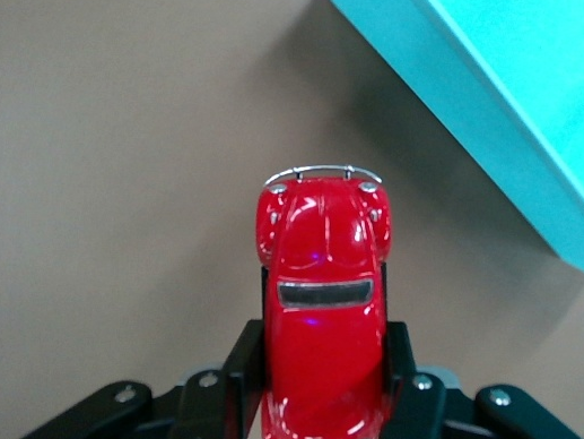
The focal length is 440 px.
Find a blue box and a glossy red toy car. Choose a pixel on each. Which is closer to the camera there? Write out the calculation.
Blue box: at (554, 34), depth: about 32.9 cm
Glossy red toy car: at (323, 224), depth: about 13.0 cm
Depths: 13.0 < 32.9
Closer to the camera: glossy red toy car
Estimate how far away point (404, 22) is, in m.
0.202
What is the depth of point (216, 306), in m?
0.267
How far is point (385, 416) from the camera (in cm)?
13.2
